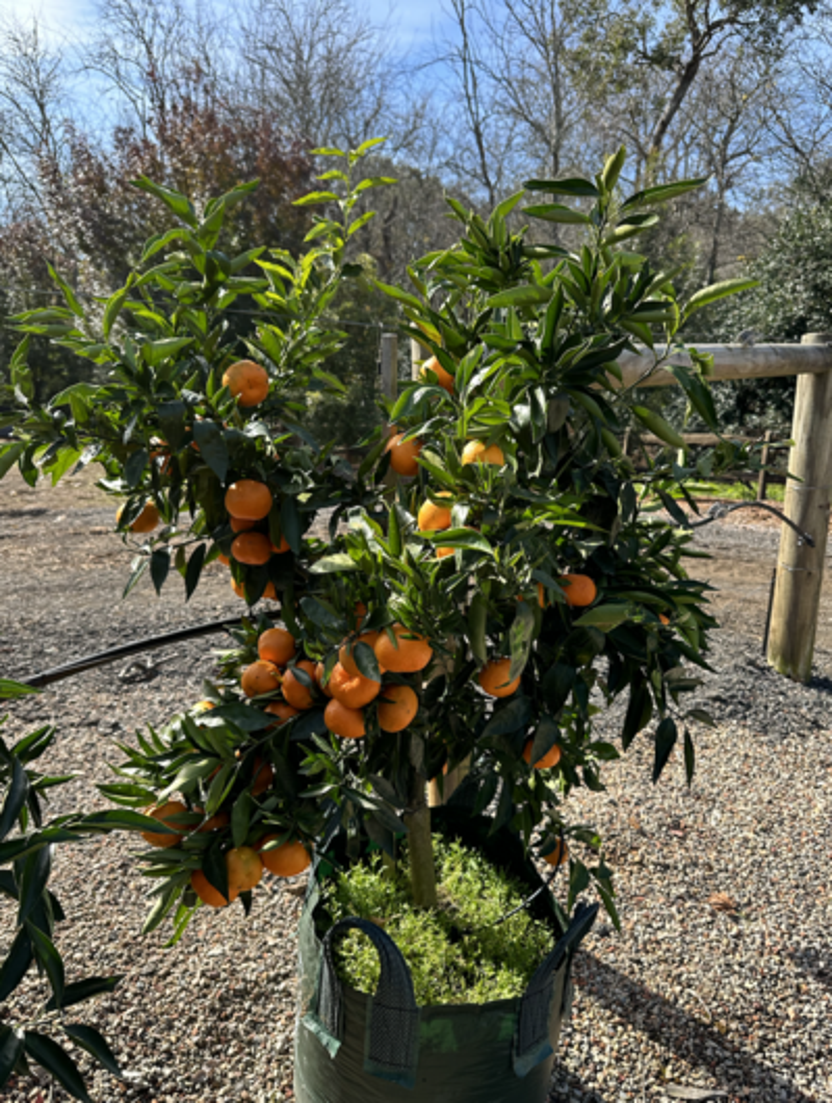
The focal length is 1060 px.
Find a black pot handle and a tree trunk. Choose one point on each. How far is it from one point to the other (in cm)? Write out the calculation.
Black pot handle: at (543, 993), depth: about 160.8 cm
Tree trunk: at (421, 848), depth: about 184.6 cm
Difference across the image: about 24.2 cm
Depth difference = 184.6 - 160.8 = 23.8 cm
Distance = sqrt(difference across the image^2 + depth difference^2) = sqrt(24.2^2 + 23.8^2) = 33.9 cm
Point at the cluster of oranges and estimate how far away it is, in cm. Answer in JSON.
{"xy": [340, 679], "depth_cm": 138.4}
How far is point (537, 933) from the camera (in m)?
1.862
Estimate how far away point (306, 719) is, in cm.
147.6
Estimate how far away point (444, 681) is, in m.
1.561
